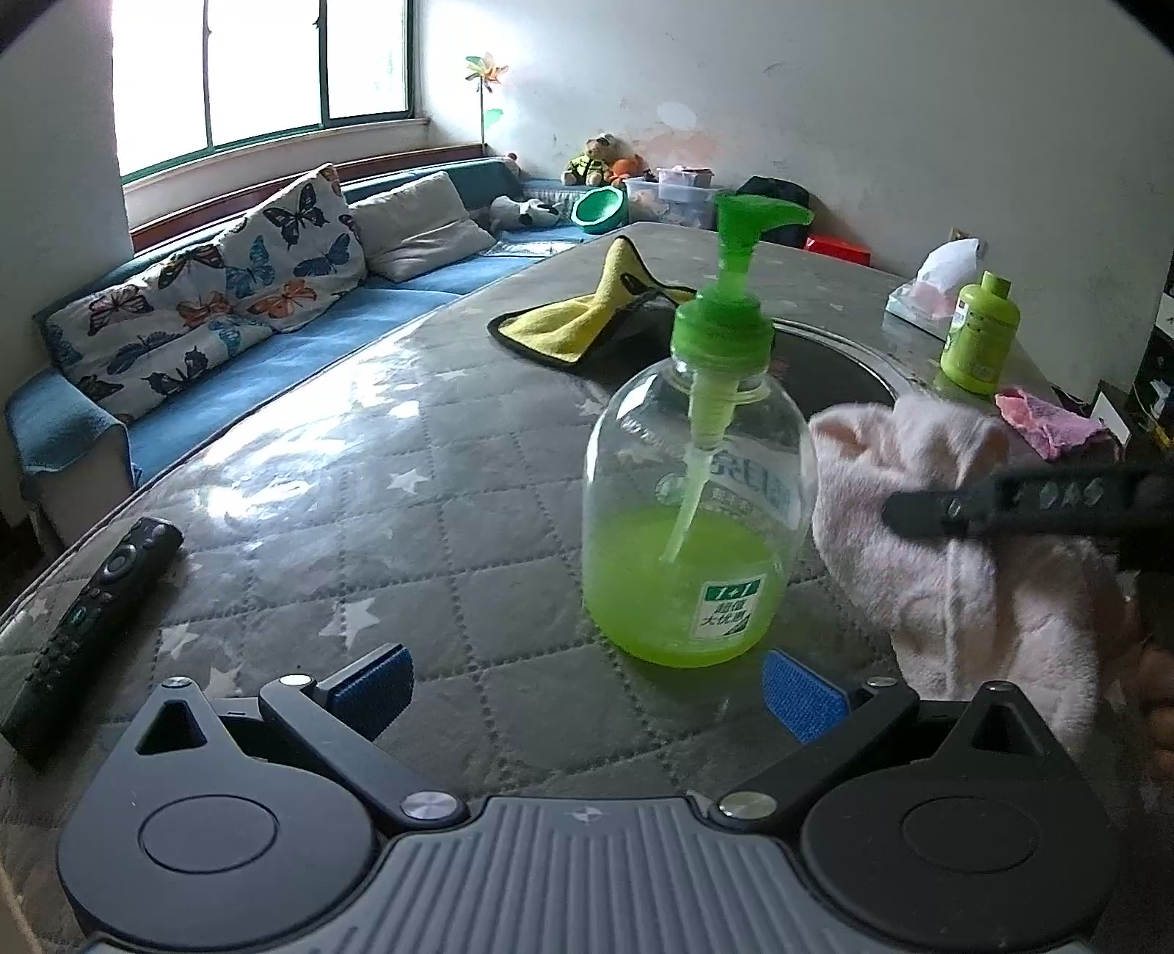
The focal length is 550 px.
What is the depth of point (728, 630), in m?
0.188
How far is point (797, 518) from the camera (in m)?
0.170
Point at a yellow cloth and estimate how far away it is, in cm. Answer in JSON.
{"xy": [560, 332], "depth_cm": 44.1}
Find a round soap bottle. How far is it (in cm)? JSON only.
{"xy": [698, 475], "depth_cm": 16.0}
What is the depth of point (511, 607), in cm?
23.3
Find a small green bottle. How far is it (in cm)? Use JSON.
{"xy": [984, 326], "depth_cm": 39.2}
